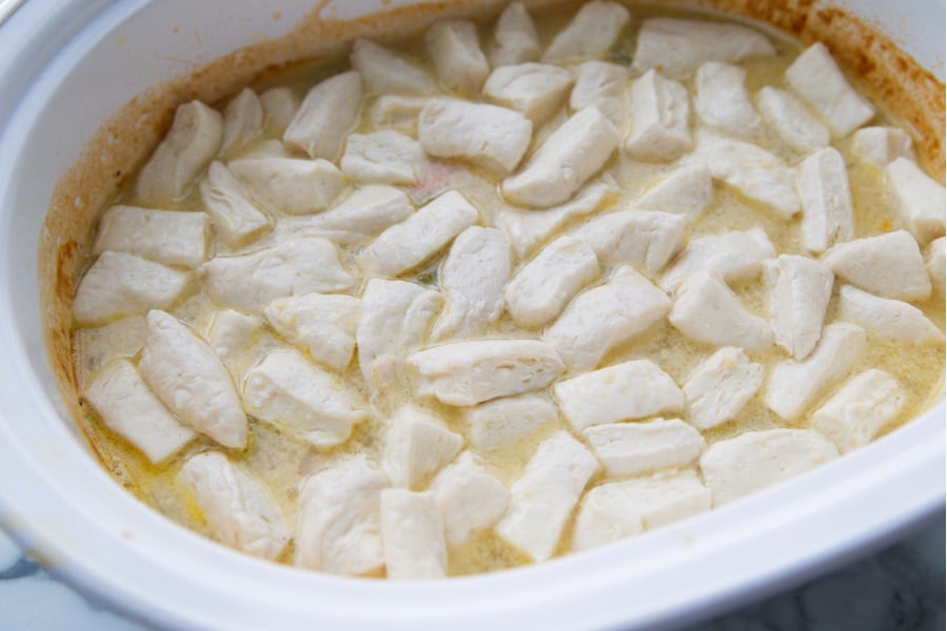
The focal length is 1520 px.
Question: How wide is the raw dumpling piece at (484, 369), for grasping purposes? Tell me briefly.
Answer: I'd say 0.018m.

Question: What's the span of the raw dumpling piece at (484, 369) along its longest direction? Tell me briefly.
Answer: Around 0.042m, longest side.

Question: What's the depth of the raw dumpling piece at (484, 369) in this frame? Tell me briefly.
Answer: Somewhere near 0.444m.

